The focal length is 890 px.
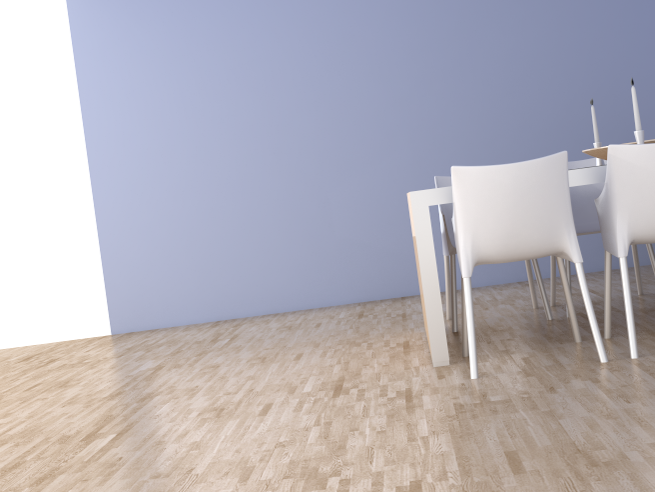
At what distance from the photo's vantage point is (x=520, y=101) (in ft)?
20.3

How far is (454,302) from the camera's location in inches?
175

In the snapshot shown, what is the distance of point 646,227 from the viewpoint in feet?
10.8

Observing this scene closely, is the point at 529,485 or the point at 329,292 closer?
the point at 529,485

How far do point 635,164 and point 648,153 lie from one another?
2.4 inches

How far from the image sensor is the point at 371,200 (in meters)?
6.30

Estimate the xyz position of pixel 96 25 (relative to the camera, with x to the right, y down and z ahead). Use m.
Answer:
(-1.67, -1.59, 6.38)

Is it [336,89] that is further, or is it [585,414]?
[336,89]

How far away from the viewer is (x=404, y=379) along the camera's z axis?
345 centimetres

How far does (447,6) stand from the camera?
6.18 m

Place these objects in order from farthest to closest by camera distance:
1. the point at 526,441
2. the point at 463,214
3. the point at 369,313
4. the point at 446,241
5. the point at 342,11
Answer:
the point at 342,11
the point at 369,313
the point at 446,241
the point at 463,214
the point at 526,441

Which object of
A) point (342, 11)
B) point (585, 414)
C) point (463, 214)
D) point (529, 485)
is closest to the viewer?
point (529, 485)

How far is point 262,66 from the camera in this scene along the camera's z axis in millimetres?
6307

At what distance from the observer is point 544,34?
6139mm

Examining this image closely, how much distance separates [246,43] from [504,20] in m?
1.85

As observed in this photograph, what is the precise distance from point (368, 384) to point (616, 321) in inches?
52.7

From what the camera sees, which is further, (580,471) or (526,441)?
(526,441)

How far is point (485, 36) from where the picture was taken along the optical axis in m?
6.17

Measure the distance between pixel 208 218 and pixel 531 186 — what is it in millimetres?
3524

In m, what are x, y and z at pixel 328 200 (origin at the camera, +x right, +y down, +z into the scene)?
(0.01, -0.33, 6.32)

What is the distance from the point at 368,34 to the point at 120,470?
423cm

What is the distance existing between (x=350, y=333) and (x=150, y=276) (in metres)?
2.12

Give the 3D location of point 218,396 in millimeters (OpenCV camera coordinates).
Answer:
(-443, 608, 3644)
